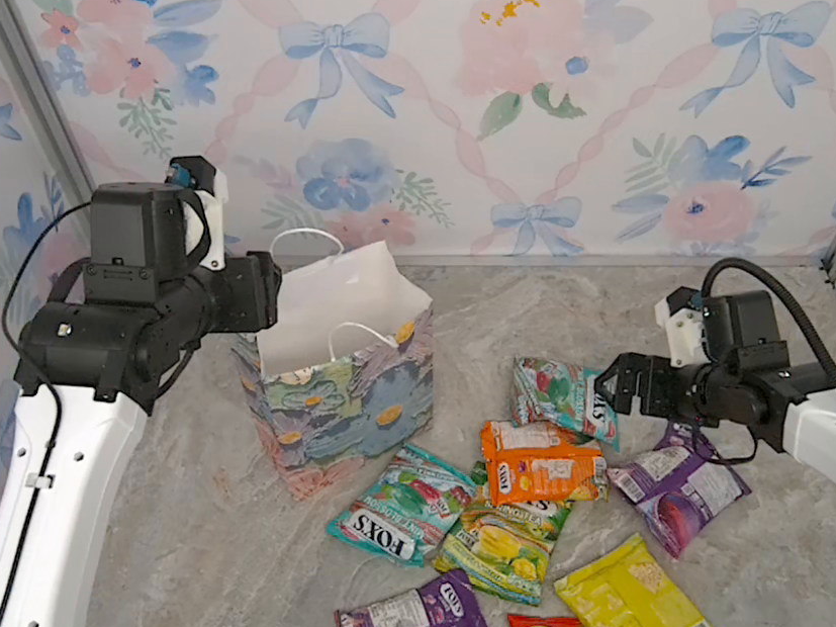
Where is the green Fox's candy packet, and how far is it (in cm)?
(409, 514), 91.4 cm
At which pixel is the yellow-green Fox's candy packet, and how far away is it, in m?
(503, 550), 0.889 m
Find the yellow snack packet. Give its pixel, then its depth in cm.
(651, 625), 83.9 cm
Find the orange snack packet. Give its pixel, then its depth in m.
(548, 463), 0.958 m
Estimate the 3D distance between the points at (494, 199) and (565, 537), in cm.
52.9
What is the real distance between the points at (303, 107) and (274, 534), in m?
0.581
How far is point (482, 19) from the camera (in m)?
0.964
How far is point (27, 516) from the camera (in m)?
0.423
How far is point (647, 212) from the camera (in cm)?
120.4
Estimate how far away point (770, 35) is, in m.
0.977
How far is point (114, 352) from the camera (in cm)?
46.4
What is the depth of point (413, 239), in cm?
123.8
